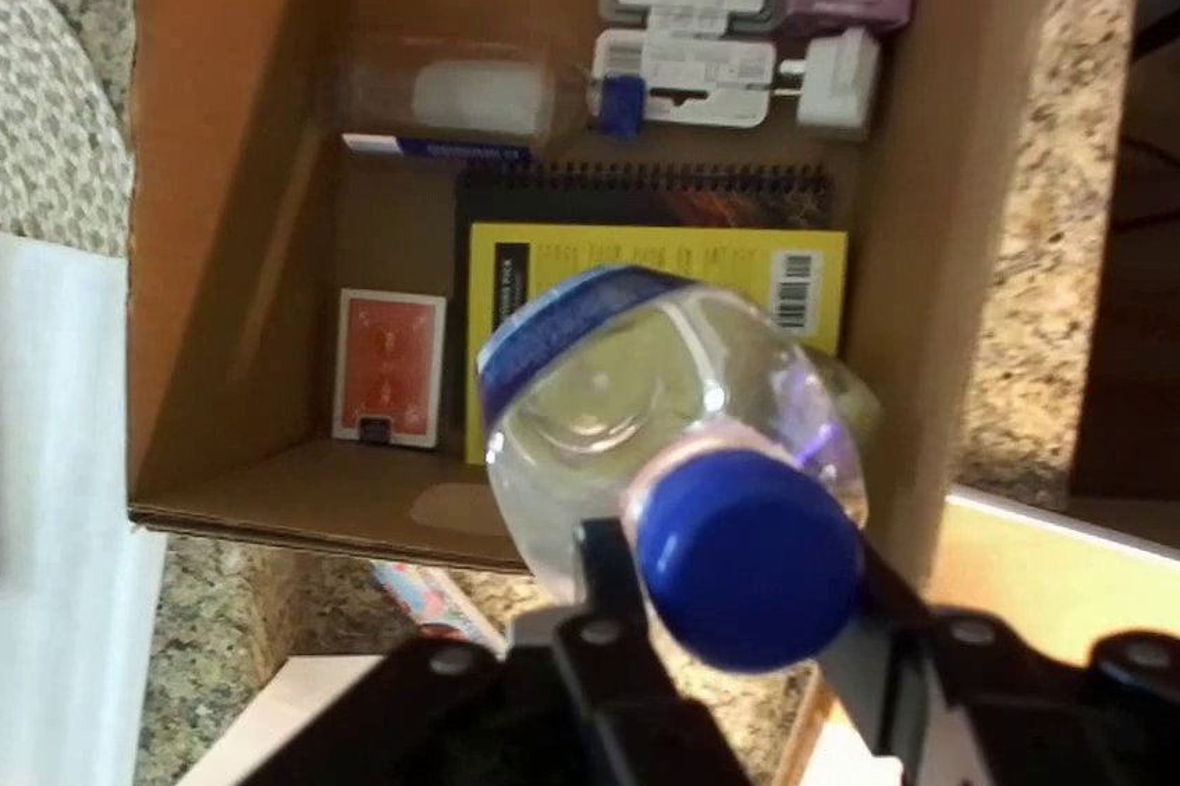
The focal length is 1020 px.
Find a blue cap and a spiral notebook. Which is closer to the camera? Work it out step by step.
Blue cap: pixel (750, 550), depth: about 15.0 cm
Spiral notebook: pixel (649, 201), depth: about 59.4 cm
Compare the depths: 15.0 < 59.4
Closer to the camera: blue cap
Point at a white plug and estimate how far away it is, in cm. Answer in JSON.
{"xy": [836, 79], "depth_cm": 52.8}
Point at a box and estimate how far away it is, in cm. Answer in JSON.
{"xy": [217, 244], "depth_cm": 46.0}
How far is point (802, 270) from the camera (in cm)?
56.3
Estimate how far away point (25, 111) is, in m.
0.52
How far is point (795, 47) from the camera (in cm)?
55.7
